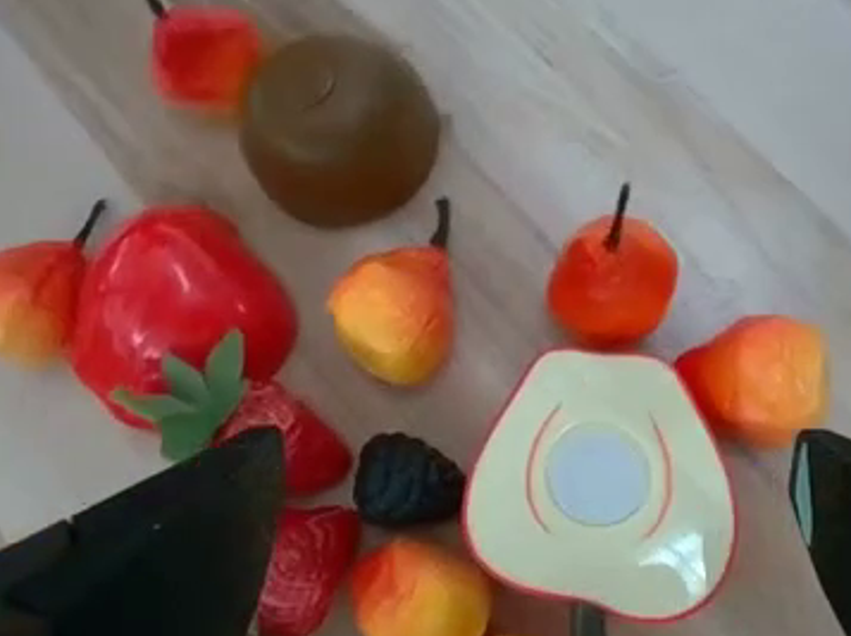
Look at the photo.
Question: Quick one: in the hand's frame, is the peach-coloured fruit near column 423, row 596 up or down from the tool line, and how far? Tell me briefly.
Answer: It's 5.8 cm down.

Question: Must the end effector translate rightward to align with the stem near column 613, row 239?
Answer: yes

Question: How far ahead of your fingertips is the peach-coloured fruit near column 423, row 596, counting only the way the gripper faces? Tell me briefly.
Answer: Around 4.1 cm to go.

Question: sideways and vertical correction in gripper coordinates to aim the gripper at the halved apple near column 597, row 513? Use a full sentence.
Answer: The gripper should go 1.6 cm to the right and 3.7 cm down.

